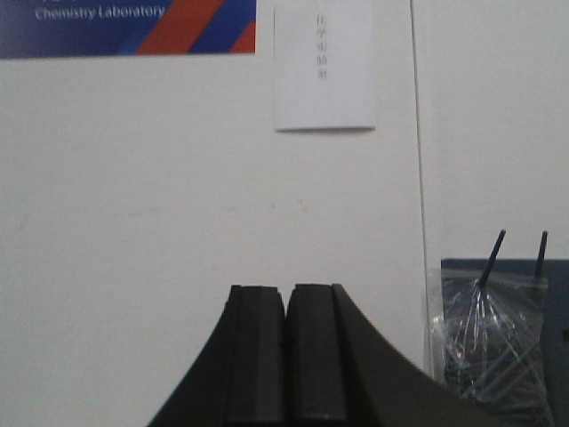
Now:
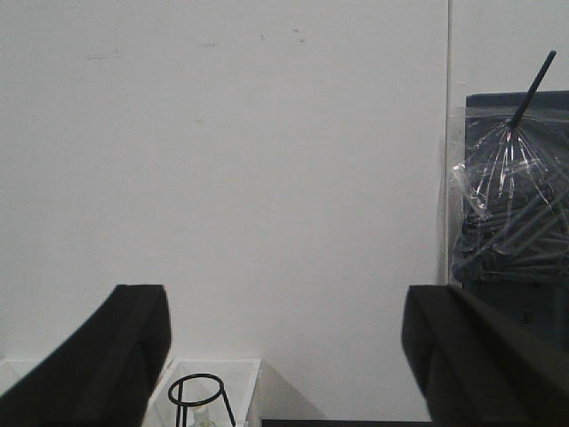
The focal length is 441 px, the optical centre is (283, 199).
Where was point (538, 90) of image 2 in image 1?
[497, 257]
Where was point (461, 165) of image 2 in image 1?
[441, 318]
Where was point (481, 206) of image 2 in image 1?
[459, 356]
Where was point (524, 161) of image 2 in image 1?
[493, 317]
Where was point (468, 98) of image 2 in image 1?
[442, 261]
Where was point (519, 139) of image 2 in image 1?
[488, 297]
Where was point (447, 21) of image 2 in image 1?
[420, 199]
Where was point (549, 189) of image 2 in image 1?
[518, 343]
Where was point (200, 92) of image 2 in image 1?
[219, 244]
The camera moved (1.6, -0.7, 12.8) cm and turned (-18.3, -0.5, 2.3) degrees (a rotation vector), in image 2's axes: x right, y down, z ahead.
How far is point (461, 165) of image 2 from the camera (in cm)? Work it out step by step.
In image 1: (441, 318)
Lens distortion: small
Without the rotation = (441, 318) rotated by (18.3, 0.5, -2.3) degrees = (442, 168)
Parallax in x = 442 − 461 = -19 px
Pixels from centre = 442 − 283 = 159 px
Depth = (focal length × move right − pixels from centre × move ahead) / parallax = (441 × 1.6 − 159 × 12.8) / (-19) = (705.6 − 2035.2) / (-19) = -1329.6 / (-19) = 70.0 cm
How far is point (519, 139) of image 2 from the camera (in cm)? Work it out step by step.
In image 1: (488, 297)
Lens distortion: small
Without the rotation = (488, 297) rotated by (18.3, 0.5, -2.3) degrees = (490, 146)
Parallax in x = 490 − 519 = -29 px
Pixels from centre = 490 − 283 = 207 px
Depth = (focal length × move right − pixels from centre × move ahead) / parallax = (441 × 1.6 − 207 × 12.8) / (-29) = (705.6 − 2649.6) / (-29) = -1944 / (-29) = 67.0 cm
